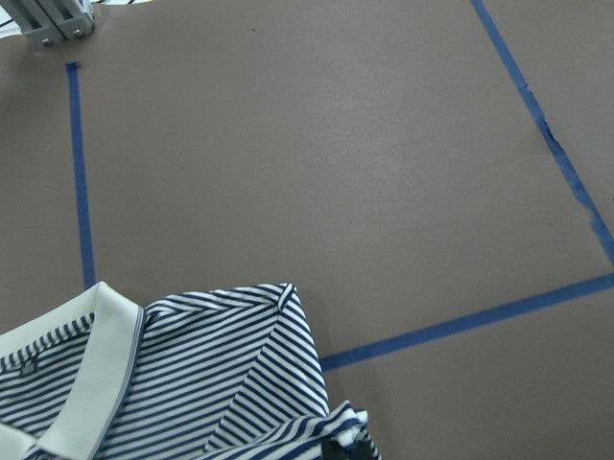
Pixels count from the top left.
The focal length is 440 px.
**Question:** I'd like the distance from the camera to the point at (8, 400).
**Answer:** About 331 millimetres

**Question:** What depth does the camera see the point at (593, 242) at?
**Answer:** About 334 millimetres

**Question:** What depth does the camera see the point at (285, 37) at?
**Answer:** About 434 millimetres

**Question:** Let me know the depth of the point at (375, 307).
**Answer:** About 333 millimetres

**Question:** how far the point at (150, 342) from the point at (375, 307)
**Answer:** About 172 millimetres

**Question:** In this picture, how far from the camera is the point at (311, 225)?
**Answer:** About 362 millimetres

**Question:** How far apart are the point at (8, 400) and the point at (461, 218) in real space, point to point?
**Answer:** About 374 millimetres

